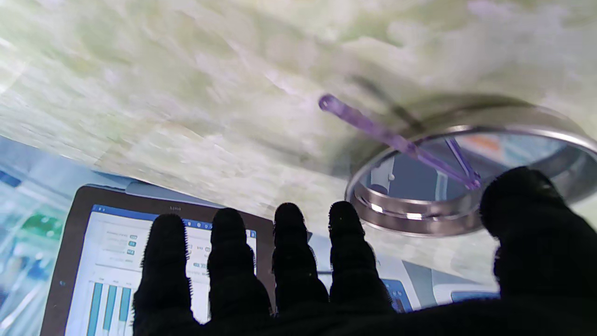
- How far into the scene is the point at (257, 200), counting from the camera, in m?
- around 0.368 metres
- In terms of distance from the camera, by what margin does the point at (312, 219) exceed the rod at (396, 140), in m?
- around 0.237 metres
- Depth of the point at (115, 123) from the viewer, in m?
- around 0.250 metres
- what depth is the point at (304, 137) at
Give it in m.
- around 0.197 metres
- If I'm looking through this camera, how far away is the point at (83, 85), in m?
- around 0.204 metres
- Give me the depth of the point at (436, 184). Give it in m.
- around 0.210 metres
